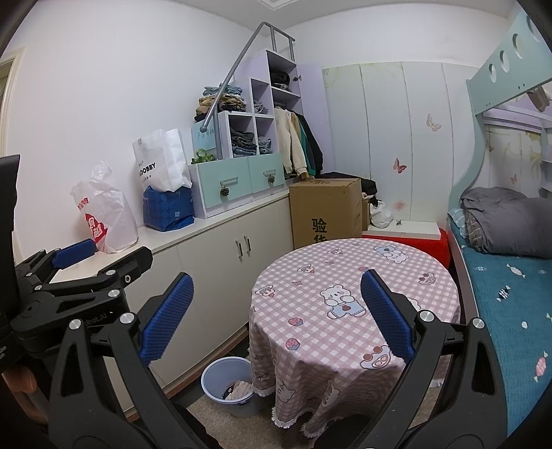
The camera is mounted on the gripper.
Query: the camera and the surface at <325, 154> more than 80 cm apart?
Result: Yes.
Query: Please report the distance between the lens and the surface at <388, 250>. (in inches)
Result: About 25.8 in from the camera.
